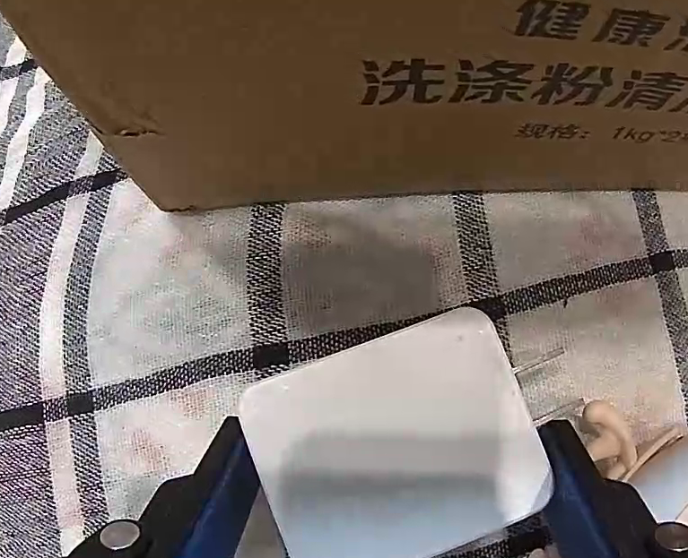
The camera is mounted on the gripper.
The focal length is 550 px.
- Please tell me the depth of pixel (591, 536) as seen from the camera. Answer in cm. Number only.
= 7.5
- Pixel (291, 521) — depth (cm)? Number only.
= 9.7
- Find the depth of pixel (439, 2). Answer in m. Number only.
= 0.066
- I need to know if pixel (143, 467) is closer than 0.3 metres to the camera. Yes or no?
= yes
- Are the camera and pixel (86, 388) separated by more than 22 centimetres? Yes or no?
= no
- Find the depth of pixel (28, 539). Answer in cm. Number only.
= 11.8
